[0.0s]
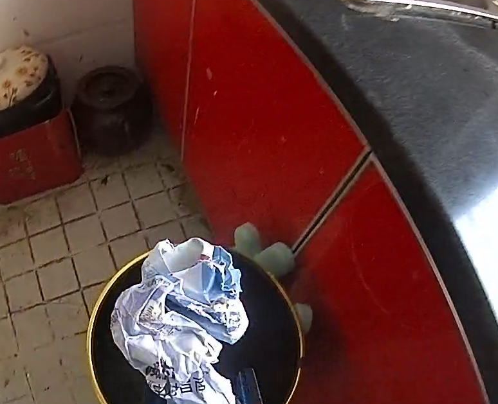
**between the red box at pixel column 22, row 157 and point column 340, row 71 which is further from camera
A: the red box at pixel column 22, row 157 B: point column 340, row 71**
A: the red box at pixel column 22, row 157

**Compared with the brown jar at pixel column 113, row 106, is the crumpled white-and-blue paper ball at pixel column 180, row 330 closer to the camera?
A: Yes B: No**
A: Yes

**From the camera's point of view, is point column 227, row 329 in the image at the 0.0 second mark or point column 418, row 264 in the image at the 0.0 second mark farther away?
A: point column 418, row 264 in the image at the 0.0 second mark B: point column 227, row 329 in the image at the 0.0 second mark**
A: point column 418, row 264 in the image at the 0.0 second mark

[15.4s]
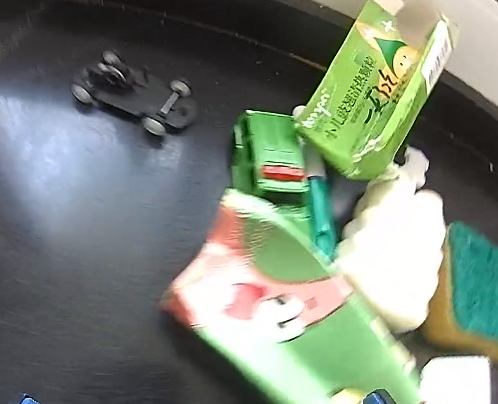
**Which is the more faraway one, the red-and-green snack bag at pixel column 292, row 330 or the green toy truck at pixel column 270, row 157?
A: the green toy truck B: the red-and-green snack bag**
A: the green toy truck

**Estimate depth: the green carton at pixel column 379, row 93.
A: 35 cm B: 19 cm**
B: 19 cm

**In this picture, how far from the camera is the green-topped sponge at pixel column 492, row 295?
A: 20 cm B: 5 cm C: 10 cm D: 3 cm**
A: 20 cm

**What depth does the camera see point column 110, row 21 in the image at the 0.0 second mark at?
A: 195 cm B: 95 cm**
B: 95 cm

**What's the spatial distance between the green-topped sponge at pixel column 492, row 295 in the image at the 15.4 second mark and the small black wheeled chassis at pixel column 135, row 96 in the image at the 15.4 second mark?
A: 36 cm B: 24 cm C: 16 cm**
B: 24 cm

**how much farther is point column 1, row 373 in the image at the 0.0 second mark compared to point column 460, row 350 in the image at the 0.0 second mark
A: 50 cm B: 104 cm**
A: 50 cm

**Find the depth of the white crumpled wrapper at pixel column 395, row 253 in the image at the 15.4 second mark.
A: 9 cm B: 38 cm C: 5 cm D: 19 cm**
D: 19 cm

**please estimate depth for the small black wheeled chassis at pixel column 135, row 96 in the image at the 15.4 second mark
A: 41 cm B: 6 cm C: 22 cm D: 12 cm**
C: 22 cm

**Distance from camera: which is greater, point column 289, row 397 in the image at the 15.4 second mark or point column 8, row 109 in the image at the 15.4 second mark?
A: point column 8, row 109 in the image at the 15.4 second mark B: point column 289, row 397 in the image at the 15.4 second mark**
A: point column 8, row 109 in the image at the 15.4 second mark

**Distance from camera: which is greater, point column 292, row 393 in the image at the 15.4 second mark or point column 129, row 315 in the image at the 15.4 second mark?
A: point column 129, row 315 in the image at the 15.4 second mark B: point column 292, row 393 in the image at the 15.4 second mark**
A: point column 129, row 315 in the image at the 15.4 second mark

